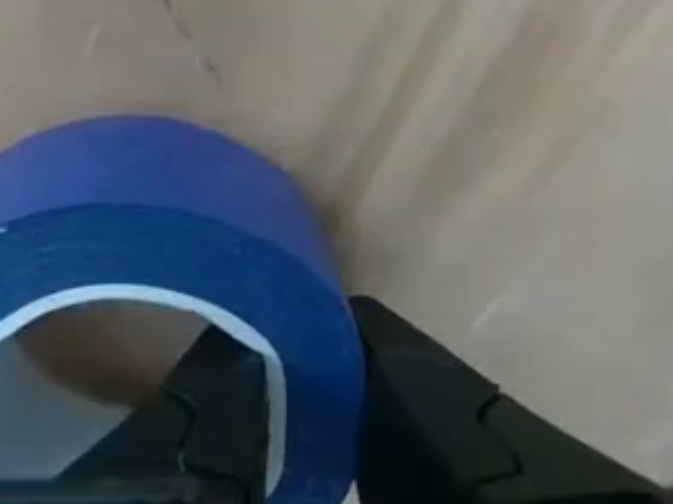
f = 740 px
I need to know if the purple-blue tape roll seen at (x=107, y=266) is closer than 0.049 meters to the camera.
No.

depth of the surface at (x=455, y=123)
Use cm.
Approximately 9.9 centimeters.

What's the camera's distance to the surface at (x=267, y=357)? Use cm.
Approximately 8.5 centimeters.

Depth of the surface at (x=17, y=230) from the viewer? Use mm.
Approximately 73 millimeters.

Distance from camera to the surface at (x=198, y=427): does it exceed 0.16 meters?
No.

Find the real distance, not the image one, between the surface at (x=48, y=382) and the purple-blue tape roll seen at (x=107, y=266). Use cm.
Approximately 4.1 centimeters.

